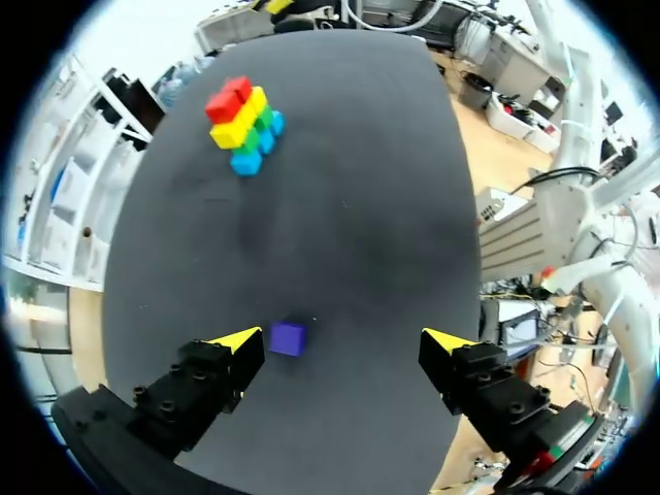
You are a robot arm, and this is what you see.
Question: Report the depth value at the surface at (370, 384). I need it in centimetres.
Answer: 21.2 cm.

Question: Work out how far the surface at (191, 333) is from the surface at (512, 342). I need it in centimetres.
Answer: 93.2 cm.

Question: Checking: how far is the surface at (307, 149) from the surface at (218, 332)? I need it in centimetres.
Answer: 27.7 cm.

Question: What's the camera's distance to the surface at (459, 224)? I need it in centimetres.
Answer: 25.3 cm.

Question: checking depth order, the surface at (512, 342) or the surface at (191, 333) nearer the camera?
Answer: The surface at (191, 333).

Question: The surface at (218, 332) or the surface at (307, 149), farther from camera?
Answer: The surface at (307, 149).

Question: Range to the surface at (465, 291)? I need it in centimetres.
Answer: 23.3 cm.

